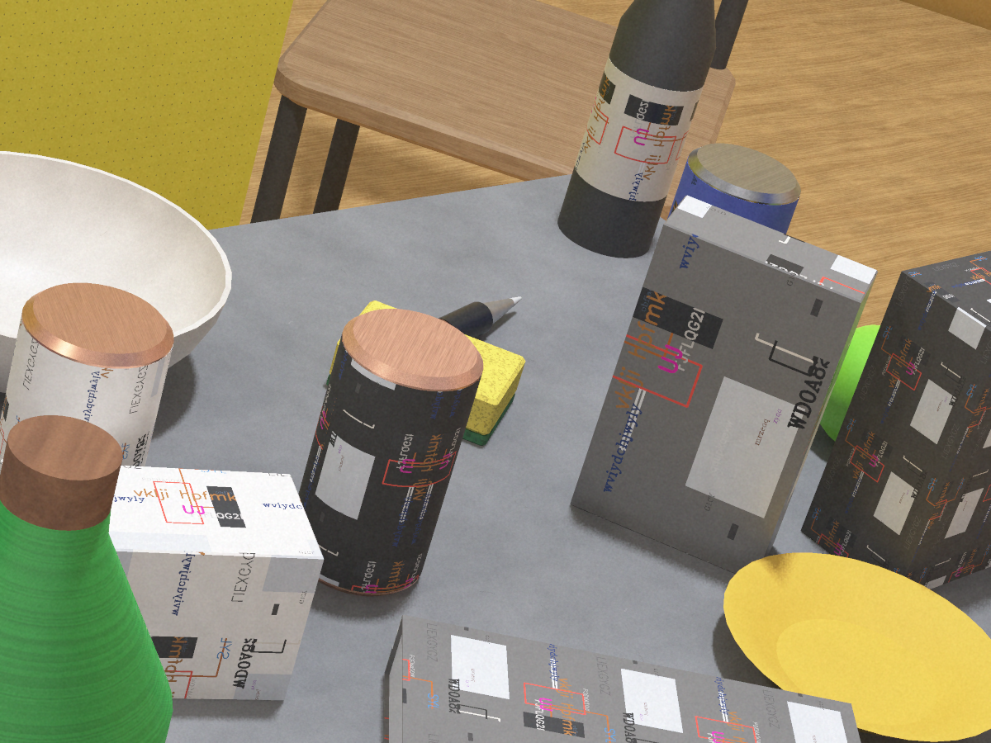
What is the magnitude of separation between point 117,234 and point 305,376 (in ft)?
0.411

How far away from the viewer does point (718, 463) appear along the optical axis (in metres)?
1.274

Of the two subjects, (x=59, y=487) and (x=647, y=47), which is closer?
(x=59, y=487)

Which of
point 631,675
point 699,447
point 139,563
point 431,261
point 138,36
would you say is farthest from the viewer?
point 138,36

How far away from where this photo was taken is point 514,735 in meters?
1.077

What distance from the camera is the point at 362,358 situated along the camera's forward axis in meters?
1.139

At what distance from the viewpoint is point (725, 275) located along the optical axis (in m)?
1.232

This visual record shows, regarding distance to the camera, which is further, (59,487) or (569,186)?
(569,186)

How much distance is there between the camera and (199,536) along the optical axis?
106.3 cm

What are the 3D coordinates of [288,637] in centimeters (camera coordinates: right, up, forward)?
(-8.8, -11.3, 109.2)

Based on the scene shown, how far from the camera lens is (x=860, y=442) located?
4.298 ft

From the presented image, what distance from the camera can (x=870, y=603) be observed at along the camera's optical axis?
4.217 feet

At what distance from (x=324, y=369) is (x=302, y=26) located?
2531 millimetres

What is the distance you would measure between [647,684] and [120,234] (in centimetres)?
40.6

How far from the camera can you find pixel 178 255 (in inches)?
52.76

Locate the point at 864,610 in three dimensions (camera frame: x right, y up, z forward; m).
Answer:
(0.184, -0.120, 1.283)

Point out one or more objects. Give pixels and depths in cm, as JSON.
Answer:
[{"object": "can", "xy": [387, 447], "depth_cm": 114.9}, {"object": "plate", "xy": [864, 644], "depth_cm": 126.4}]

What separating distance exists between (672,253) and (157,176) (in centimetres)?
74.6
